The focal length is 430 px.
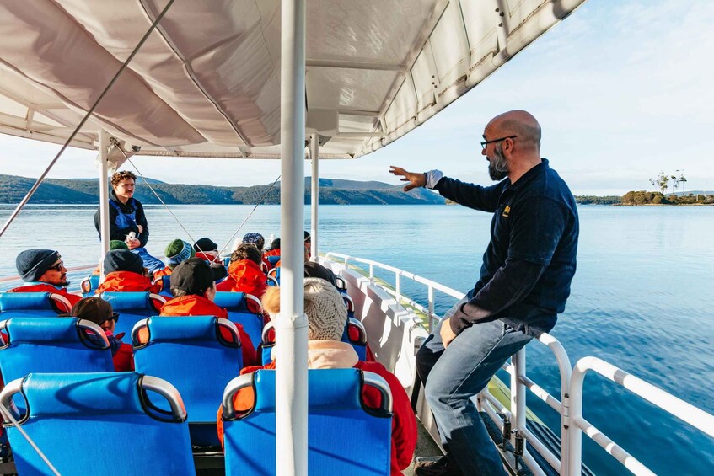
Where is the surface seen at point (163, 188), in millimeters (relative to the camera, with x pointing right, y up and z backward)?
(-27511, 7057, -60875)

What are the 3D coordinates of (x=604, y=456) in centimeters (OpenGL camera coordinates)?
(312, -275, -540)

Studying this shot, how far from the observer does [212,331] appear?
1732mm

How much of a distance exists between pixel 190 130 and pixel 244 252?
1033mm

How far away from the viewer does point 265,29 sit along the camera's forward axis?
1703 mm

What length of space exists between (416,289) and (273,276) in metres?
16.4

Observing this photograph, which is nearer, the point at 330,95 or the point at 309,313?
the point at 309,313

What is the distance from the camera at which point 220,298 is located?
245cm

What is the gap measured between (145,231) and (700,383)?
453 inches

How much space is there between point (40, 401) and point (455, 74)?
246 cm

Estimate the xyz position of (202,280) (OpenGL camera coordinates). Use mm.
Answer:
(-768, -214, -2135)

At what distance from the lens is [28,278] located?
105 inches

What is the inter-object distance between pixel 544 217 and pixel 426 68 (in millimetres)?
2002

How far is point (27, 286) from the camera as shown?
2531 mm

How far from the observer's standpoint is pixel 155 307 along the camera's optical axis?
2.46m

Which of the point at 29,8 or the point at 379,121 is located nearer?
the point at 29,8

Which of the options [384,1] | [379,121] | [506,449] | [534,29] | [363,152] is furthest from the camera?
[363,152]

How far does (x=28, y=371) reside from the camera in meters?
1.73

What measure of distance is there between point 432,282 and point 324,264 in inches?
165

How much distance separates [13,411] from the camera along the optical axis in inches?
43.6

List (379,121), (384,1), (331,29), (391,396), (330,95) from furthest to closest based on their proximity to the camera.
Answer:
(379,121), (330,95), (331,29), (384,1), (391,396)

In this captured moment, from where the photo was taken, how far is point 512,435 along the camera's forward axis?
6.17 ft

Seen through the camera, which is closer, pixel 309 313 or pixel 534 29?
pixel 309 313
